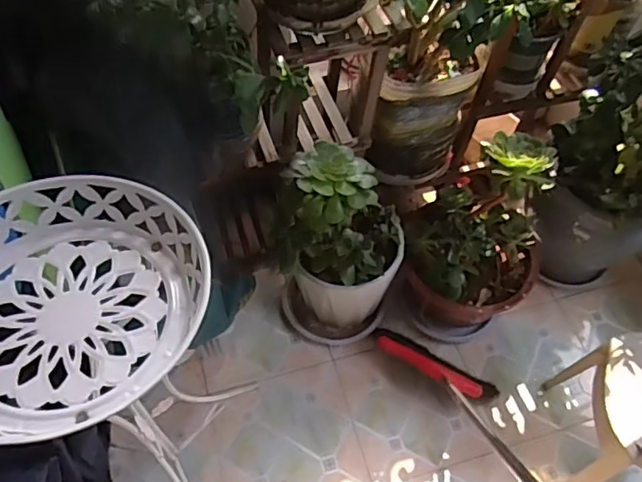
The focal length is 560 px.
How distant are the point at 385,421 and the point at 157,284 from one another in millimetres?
765

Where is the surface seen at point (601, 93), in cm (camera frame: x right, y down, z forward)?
(54.4, -28.5, 107.9)

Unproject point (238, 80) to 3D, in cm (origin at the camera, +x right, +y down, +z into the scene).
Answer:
(-11.8, -23.2, 81.8)

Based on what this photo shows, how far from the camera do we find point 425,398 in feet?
4.30

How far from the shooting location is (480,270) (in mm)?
1225

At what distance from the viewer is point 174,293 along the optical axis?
65.7 cm

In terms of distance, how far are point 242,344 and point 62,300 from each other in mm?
725

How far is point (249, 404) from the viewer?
125.4 centimetres

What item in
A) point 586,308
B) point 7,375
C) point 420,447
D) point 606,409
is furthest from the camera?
point 586,308

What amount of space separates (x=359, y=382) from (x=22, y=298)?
81.9cm

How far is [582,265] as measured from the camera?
1.42 m

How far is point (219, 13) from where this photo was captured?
2.721 feet

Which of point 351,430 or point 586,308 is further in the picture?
point 586,308

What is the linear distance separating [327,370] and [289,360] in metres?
0.09

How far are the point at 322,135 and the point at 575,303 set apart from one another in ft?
2.59

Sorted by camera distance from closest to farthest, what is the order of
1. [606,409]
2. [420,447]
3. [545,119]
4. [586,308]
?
[606,409] < [420,447] < [586,308] < [545,119]

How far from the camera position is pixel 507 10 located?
87.2 cm

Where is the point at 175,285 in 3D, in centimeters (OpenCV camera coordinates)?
(-17.0, 5.2, 66.3)

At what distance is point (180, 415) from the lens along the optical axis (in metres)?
1.26

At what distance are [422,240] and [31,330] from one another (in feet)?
2.69

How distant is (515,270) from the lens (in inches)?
48.19

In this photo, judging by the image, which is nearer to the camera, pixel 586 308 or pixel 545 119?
pixel 586 308

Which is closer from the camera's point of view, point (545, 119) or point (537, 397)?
point (537, 397)
